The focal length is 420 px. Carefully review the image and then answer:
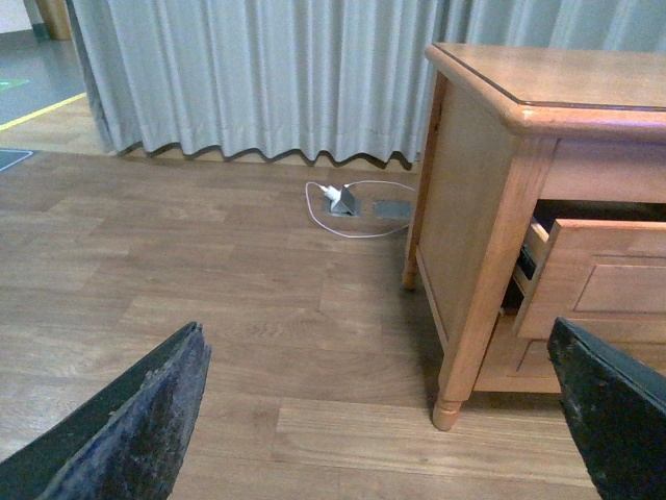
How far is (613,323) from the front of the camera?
50.2 cm

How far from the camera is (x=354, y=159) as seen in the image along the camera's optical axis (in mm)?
1652

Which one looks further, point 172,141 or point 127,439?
point 172,141

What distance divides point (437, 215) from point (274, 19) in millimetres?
992

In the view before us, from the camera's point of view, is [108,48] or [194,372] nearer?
[194,372]

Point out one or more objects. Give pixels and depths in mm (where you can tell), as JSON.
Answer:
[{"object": "drawer", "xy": [592, 280], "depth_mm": 463}, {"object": "white cable", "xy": [330, 192]}]

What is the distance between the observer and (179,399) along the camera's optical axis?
3.30 inches

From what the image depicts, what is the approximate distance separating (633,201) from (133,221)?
1.19 metres

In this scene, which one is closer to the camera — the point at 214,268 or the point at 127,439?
the point at 127,439

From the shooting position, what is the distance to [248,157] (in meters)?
1.65

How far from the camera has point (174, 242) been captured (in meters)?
1.11

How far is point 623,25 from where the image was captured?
1171 millimetres

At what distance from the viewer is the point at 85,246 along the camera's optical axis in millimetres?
1089

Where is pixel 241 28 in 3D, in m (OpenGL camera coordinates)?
(-0.295, 0.740, -1.342)

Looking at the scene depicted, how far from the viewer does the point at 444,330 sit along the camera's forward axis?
645 mm

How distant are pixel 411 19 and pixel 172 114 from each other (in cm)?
89.1

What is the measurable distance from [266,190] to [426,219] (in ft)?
2.41

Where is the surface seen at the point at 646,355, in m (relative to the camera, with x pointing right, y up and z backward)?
(0.407, -0.129, -0.533)
